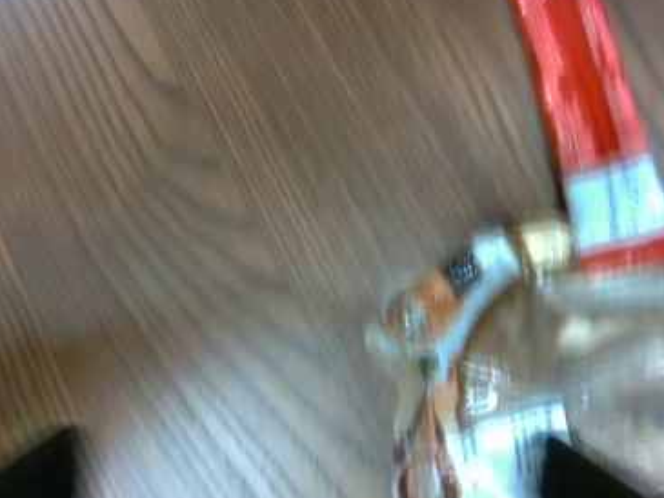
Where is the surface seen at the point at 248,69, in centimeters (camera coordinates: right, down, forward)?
(-3.6, -7.8, 25.4)

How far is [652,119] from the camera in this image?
211 millimetres

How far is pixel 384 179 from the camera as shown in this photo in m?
0.237

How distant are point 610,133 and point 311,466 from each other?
172 millimetres

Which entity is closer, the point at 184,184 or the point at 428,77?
the point at 428,77

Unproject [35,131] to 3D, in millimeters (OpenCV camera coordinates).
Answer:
(-147, -58, 286)

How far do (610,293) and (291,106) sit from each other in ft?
0.466

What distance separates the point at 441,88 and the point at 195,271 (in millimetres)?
130

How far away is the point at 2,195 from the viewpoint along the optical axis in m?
0.290

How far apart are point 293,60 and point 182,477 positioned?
0.619 ft

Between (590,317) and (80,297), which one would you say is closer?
(590,317)

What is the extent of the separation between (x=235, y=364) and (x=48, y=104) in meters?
0.158

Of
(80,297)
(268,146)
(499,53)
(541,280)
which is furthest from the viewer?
(80,297)

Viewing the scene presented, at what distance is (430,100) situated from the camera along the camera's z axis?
232 millimetres

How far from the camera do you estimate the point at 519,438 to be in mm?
189

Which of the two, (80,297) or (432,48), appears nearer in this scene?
(432,48)

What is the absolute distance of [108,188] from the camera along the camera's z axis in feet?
0.898

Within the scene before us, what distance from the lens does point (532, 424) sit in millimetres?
189

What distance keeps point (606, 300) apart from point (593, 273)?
1.0cm

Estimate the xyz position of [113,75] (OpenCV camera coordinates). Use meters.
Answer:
(-0.103, -0.082, 0.273)

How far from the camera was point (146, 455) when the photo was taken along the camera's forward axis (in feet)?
0.874

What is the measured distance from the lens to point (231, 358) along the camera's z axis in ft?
0.837

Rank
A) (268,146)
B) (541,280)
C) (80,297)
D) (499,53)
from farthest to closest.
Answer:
1. (80,297)
2. (268,146)
3. (499,53)
4. (541,280)
